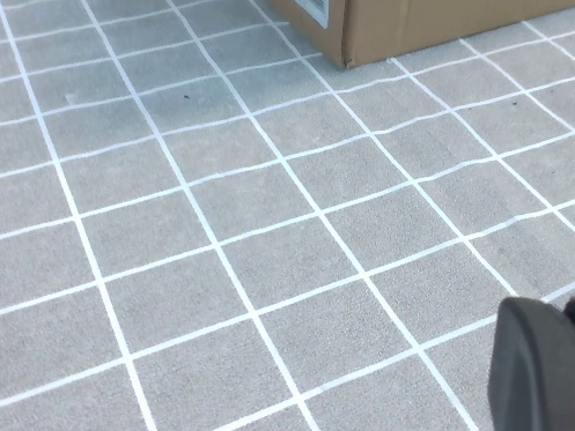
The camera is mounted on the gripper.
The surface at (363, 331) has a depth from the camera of 262 millimetres.
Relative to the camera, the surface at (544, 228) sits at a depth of 303 millimetres.
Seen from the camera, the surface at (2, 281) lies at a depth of 274 millimetres.
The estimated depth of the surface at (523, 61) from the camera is 398 millimetres.
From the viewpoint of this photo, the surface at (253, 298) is 271 millimetres away.
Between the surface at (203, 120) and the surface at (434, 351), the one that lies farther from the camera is the surface at (203, 120).
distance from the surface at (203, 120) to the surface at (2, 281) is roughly 126 millimetres
